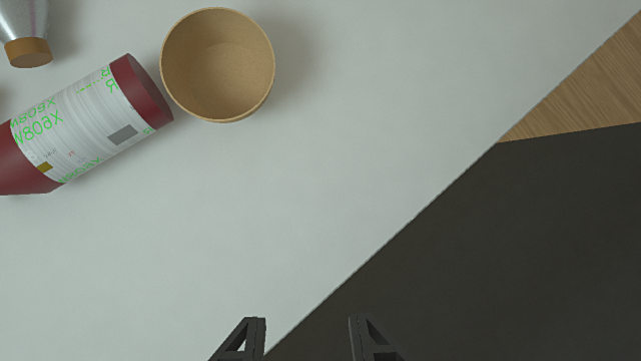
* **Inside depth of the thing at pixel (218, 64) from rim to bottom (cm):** 5.5
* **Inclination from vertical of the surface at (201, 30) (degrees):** 10
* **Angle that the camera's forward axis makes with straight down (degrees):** 5
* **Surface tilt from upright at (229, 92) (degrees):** 90
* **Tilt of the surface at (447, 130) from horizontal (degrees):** 0
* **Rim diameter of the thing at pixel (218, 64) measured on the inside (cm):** 8.3
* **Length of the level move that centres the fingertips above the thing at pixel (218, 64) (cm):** 13.7
